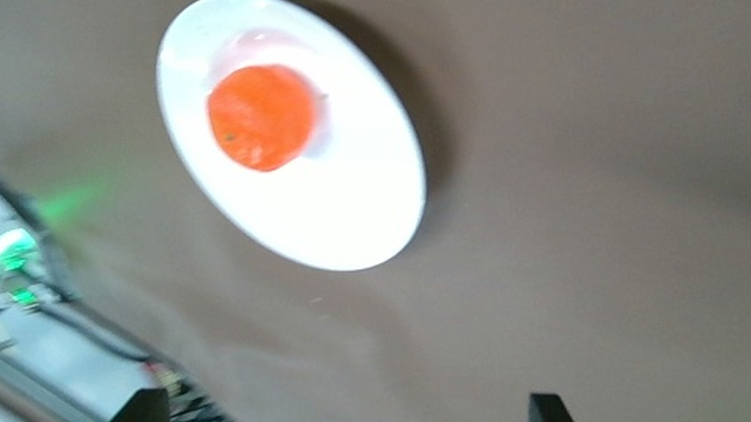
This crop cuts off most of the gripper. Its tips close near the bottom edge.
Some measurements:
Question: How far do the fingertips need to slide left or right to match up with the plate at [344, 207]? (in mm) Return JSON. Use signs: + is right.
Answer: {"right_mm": -25}

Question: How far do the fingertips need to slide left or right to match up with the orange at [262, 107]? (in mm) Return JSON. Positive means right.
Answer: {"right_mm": -73}

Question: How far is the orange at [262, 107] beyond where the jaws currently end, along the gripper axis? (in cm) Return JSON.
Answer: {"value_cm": 24.4}

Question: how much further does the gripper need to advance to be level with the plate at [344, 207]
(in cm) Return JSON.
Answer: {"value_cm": 30.5}

